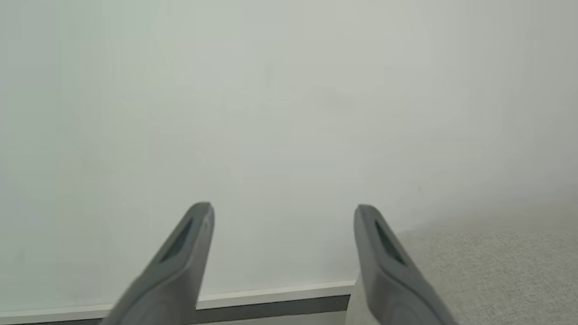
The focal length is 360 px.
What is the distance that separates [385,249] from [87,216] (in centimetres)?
67.9

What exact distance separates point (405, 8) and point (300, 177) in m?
0.300

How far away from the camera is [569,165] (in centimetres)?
61.3

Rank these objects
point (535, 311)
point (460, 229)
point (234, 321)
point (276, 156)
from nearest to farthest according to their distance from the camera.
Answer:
point (535, 311)
point (460, 229)
point (276, 156)
point (234, 321)

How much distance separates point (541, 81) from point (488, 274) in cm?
40.9

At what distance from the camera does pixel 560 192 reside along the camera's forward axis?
0.633 m

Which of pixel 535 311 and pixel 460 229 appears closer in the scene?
pixel 535 311

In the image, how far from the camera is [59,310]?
0.718 m

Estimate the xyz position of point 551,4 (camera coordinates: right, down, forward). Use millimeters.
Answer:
(375, -226, 520)

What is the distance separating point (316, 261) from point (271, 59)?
14.93 inches

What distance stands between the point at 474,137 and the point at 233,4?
431 millimetres

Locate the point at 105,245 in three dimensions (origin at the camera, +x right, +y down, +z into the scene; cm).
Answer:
(-34.9, 15.7, 66.5)

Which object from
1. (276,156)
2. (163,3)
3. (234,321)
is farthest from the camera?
(234,321)

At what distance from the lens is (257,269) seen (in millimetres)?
690

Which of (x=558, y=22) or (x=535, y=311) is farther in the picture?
(x=558, y=22)

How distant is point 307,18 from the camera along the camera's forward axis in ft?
1.737

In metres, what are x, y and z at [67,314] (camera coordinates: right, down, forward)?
(-0.463, 0.316, 0.714)

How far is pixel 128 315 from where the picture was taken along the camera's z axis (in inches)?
2.69

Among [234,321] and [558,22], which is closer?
[558,22]

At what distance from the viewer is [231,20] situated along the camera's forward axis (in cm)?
53.0

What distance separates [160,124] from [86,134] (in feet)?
0.407

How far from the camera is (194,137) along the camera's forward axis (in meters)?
0.591

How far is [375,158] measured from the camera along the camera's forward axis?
60.7cm
